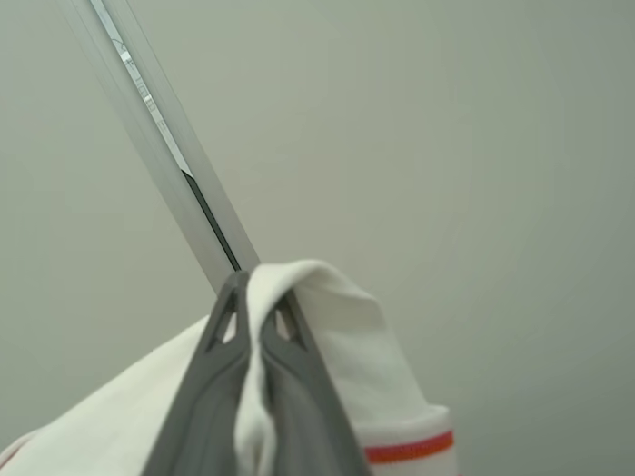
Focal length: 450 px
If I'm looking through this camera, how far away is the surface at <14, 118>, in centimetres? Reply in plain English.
The surface at <14, 118> lies at roughly 51.9 centimeters from the camera.
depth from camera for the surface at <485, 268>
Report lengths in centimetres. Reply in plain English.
In this image, the depth of the surface at <485, 268> is roughly 60.2 centimeters.
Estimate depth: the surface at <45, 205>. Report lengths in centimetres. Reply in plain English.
The distance from the camera to the surface at <45, 205> comes out to 55.8 centimeters.
